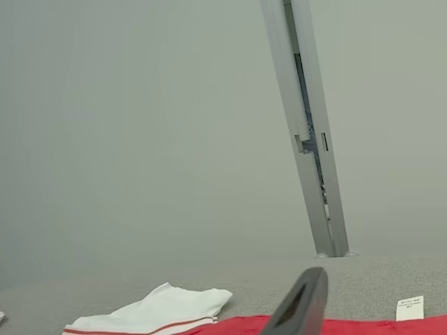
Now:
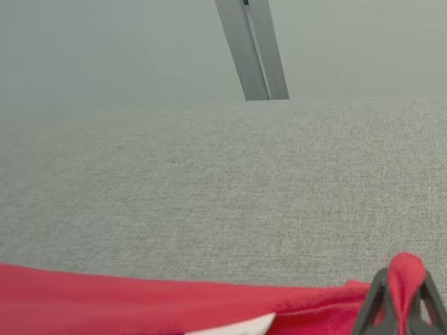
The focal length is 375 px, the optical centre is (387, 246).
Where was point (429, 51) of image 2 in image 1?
out of view
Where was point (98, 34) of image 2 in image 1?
[213, 211]
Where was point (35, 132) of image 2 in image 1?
[207, 286]
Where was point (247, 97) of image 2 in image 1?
[316, 249]
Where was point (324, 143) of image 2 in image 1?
[400, 289]
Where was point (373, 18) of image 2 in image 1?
[411, 193]
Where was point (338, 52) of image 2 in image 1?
[386, 216]
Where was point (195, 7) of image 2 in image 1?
[286, 192]
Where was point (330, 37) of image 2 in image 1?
[380, 206]
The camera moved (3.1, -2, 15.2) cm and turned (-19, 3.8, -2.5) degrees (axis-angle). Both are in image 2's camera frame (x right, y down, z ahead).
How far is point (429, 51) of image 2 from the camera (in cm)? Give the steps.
In image 1: out of view, so can't triangulate
Estimated depth ≈ 57.3 cm
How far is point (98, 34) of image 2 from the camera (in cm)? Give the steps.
In image 1: (213, 211)
Lens distortion: too large to triangulate
Estimated depth ≈ 57.2 cm
